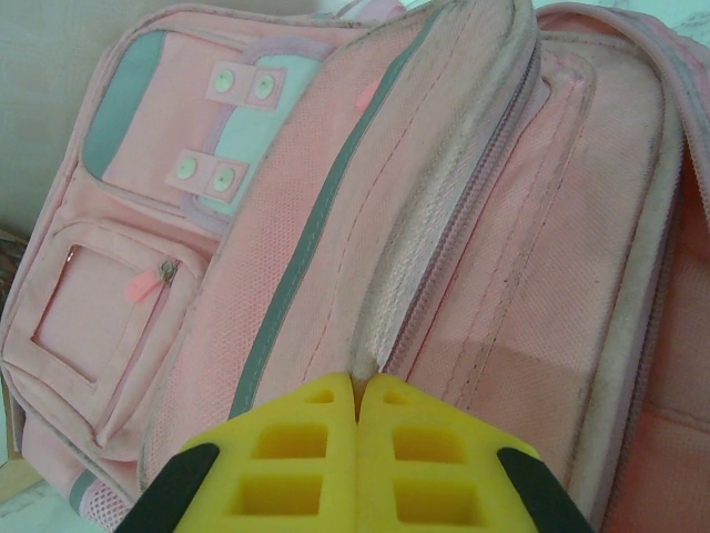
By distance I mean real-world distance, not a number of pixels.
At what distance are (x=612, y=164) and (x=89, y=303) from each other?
10.92 inches

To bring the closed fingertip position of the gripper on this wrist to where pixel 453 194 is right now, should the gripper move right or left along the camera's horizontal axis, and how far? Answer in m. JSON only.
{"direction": "right", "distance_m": 0.025}

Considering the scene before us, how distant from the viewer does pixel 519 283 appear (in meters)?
0.134

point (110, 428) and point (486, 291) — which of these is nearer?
point (486, 291)

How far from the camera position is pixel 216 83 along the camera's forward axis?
0.276 meters

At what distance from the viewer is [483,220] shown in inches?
5.30

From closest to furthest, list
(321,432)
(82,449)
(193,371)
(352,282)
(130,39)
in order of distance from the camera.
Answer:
(321,432), (352,282), (193,371), (82,449), (130,39)

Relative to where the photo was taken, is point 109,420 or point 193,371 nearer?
point 193,371

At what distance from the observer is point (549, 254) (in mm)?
136

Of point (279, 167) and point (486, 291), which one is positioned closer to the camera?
point (486, 291)

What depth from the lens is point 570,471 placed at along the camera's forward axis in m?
0.115

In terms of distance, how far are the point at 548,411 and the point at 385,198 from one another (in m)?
0.075

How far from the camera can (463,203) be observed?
0.117 m

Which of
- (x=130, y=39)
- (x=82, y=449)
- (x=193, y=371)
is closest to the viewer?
(x=193, y=371)

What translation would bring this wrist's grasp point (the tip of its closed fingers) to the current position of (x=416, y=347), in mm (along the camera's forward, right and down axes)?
(26, 17, -7)

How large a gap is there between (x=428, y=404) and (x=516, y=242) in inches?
3.04

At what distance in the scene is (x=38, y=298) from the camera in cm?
27.1

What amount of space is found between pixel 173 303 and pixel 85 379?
6.9 cm

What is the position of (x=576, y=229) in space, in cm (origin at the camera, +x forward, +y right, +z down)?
(13.7, 7.1, -1.1)

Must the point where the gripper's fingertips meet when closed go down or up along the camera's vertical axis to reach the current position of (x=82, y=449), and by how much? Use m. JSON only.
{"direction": "down", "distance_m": 0.075}

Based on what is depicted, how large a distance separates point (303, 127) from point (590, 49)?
11.6 cm

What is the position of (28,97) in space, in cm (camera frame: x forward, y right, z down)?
(31.7, -24.0, -12.3)

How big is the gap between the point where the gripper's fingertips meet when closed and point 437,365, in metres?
0.038

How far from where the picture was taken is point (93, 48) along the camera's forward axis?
0.313m

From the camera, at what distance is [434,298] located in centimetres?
12.1

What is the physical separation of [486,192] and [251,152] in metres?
0.162

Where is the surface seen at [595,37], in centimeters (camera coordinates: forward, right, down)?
(16.5, 9.3, -8.7)
